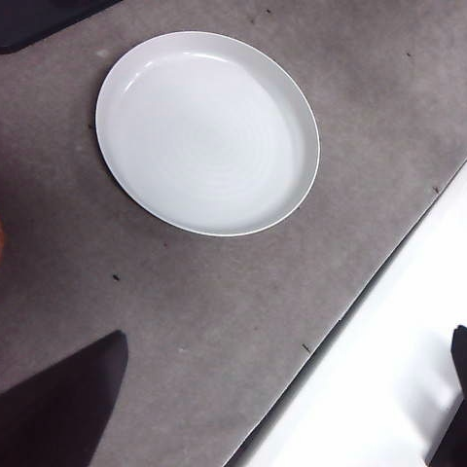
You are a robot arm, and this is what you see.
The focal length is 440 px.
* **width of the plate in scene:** 0.186 m
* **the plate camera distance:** 0.382 m
